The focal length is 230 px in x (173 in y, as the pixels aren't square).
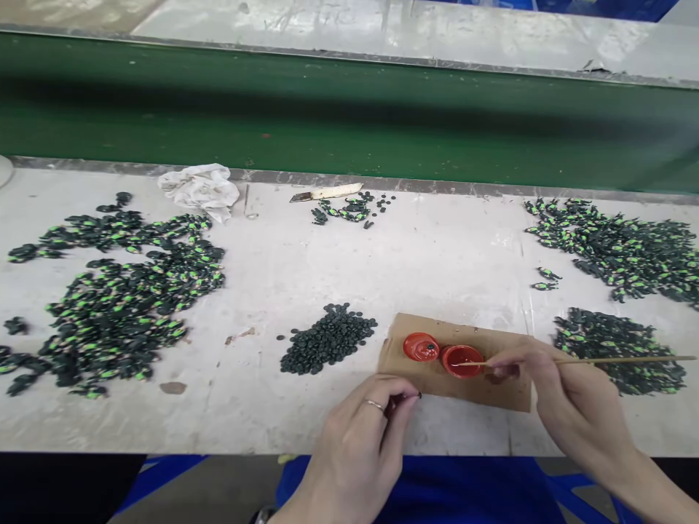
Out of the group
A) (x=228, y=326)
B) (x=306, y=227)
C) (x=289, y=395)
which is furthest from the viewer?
(x=306, y=227)

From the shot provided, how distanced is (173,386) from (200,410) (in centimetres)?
4.5

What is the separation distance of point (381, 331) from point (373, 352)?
0.030m

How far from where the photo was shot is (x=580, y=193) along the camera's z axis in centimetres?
30.0

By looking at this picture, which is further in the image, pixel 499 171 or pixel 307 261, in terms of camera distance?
pixel 499 171

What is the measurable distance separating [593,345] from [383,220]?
320mm

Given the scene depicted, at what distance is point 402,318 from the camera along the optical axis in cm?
26.1

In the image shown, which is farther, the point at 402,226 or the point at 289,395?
the point at 402,226

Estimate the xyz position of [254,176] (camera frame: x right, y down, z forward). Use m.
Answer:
(-0.135, -0.166, 0.361)

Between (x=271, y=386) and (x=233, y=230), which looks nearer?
(x=271, y=386)

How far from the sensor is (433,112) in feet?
1.242

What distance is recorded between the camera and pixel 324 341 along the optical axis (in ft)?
0.831

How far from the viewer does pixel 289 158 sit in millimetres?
375

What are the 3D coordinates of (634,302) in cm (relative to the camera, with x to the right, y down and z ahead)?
(36.8, 7.1, 23.3)

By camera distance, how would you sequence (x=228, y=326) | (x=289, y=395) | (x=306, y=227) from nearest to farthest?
1. (x=289, y=395)
2. (x=228, y=326)
3. (x=306, y=227)

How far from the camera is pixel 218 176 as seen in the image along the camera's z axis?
1.082 ft

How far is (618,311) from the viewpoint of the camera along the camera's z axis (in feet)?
0.762

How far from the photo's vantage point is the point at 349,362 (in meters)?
0.250

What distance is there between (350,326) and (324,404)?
10.2cm

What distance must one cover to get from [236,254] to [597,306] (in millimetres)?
468

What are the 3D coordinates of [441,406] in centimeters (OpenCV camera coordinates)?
(9.6, 19.8, 22.1)

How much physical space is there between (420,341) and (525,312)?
148mm

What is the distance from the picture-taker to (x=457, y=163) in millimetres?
351
